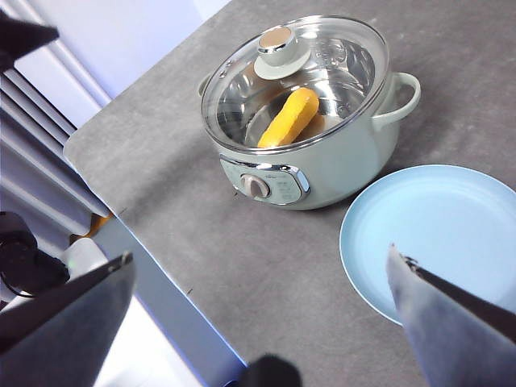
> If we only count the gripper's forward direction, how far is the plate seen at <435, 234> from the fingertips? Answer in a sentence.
The fingertips would come level with the plate seen at <435, 234> after a forward move of 24.8 cm.
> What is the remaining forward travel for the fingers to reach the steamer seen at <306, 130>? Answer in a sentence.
The remaining forward travel before the fingers are even with the steamer seen at <306, 130> is 39.3 cm.
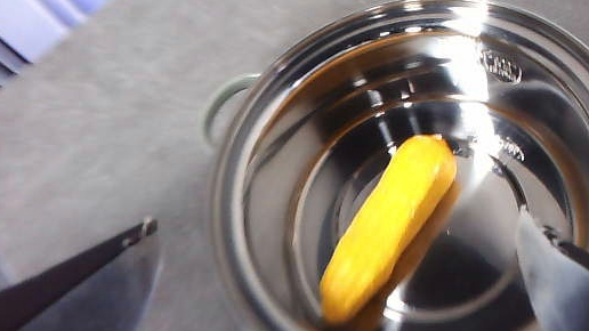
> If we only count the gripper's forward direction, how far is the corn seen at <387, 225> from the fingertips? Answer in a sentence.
The fingertips would come level with the corn seen at <387, 225> after a forward move of 15.7 cm.
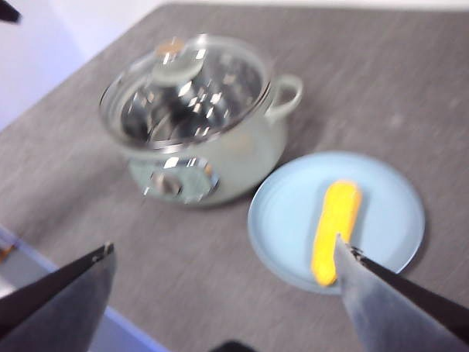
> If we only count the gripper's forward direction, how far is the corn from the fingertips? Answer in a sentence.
The fingertips would come level with the corn after a forward move of 23.4 cm.
